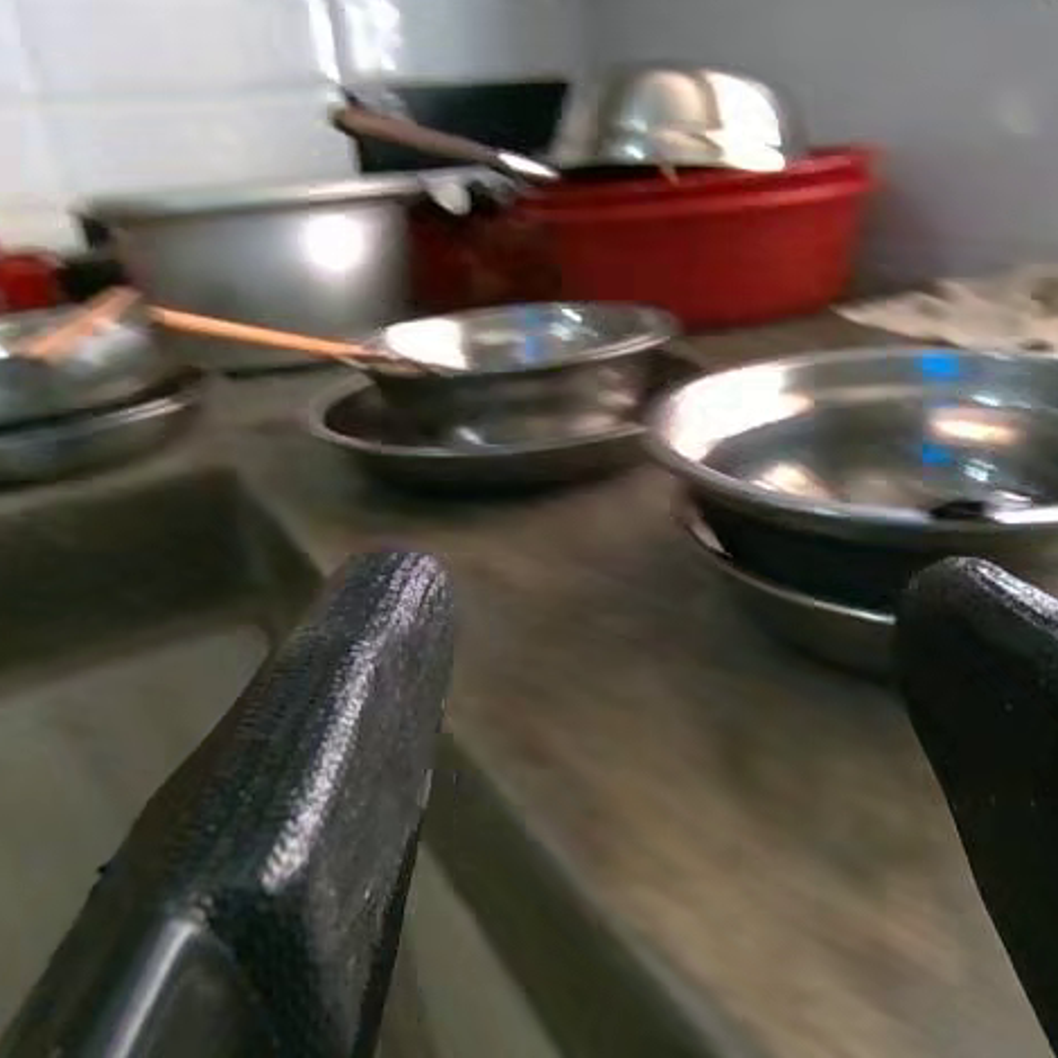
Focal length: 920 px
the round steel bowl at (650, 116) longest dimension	16.9 centimetres.
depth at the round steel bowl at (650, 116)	64.0 centimetres.
